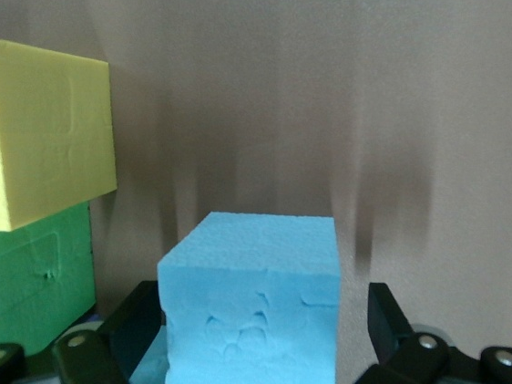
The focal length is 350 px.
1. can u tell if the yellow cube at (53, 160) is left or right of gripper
left
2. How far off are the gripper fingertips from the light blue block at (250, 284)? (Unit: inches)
about 2.5 inches
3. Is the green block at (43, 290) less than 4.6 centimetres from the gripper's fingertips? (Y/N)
N
